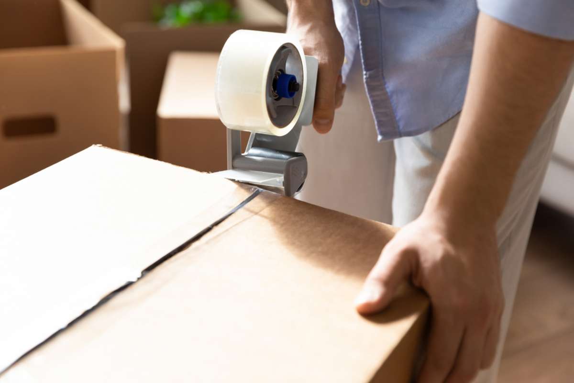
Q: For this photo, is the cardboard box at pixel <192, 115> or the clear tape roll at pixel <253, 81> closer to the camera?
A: The clear tape roll.
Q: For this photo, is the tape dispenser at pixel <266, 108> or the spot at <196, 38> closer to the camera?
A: The tape dispenser at pixel <266, 108>.
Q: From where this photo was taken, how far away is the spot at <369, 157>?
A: 131.4 centimetres.
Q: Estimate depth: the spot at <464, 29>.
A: 111.9 centimetres.
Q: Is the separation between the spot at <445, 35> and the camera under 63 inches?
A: Yes.
